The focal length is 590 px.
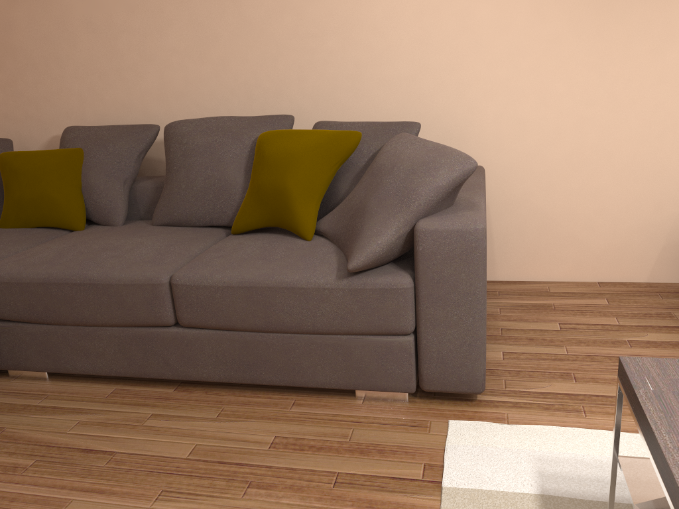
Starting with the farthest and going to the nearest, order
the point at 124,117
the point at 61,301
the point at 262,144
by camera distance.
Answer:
the point at 124,117 → the point at 262,144 → the point at 61,301

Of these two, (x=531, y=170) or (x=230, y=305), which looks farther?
(x=531, y=170)

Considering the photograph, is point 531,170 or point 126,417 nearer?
point 126,417

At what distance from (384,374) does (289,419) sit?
1.37 feet

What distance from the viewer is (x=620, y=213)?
3.35 m

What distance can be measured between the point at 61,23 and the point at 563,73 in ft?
10.1

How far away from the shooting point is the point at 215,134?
313 centimetres

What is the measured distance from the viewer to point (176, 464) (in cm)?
212

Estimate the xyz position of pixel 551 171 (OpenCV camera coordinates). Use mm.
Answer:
(1211, -476, 3361)

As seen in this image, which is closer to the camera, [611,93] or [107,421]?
[107,421]

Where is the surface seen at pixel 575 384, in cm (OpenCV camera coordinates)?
(98, 54, 244)

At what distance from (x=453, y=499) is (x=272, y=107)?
255 cm

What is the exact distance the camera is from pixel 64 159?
339 centimetres

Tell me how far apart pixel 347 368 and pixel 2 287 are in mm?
1606

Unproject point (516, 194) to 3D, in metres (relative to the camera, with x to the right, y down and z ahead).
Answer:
(1.03, -0.35, 3.44)

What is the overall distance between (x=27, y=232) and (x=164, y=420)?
155cm

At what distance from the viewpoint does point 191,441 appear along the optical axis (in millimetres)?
2246

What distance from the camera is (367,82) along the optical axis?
11.3 feet

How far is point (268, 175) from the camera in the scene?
2773mm

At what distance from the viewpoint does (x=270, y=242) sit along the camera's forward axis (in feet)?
8.88

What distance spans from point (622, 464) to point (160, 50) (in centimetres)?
335

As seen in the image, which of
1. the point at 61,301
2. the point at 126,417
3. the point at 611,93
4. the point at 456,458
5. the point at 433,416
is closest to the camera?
the point at 456,458

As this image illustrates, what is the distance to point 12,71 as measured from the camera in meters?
3.94
